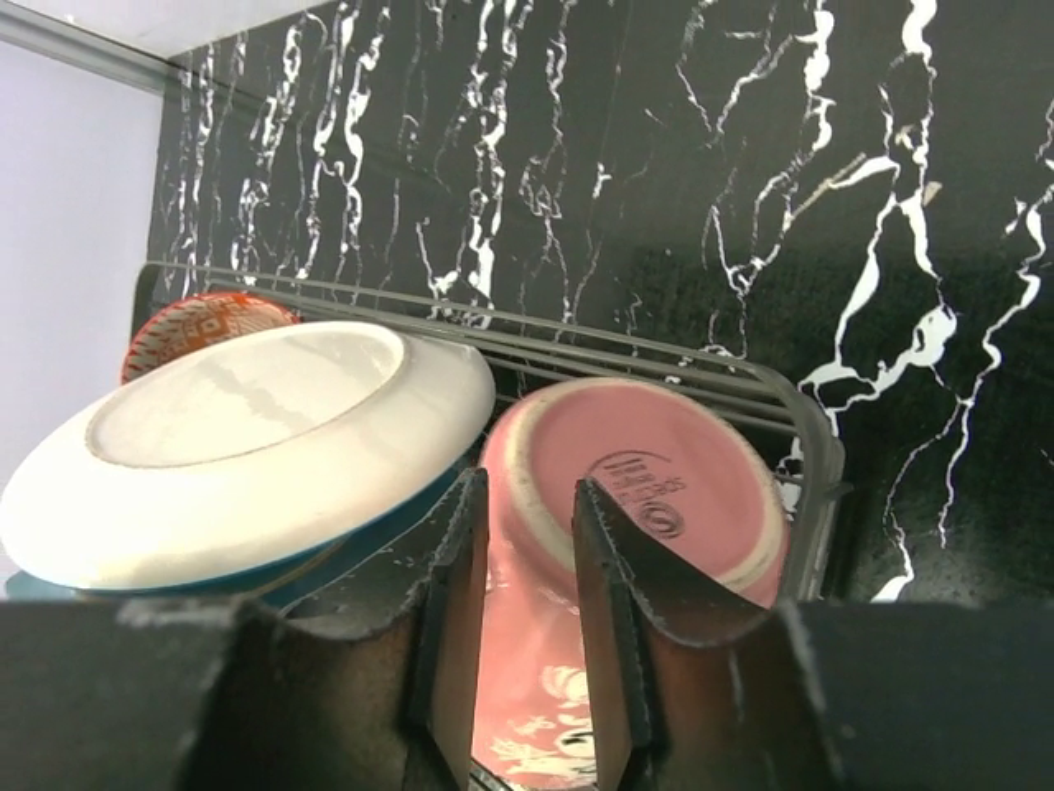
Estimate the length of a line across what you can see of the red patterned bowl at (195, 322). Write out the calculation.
Physical span: about 7.9 cm
Edge pixels: (127, 351), (266, 301)
Span in pixels = sqrt((266 - 127)^2 + (351 - 301)^2) = 148 px
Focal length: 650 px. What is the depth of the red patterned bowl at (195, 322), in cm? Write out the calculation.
Depth = focal length * physical span / span in pixels = 650 * 7.9 / 148 = 34.7 cm
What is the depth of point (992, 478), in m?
0.205
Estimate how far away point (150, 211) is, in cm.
69.3
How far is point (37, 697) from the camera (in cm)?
3.1
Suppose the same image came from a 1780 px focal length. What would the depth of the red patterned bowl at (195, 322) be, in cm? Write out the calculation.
Depth = focal length * physical span / span in pixels = 1780 * 7.9 / 148 = 95.0 cm
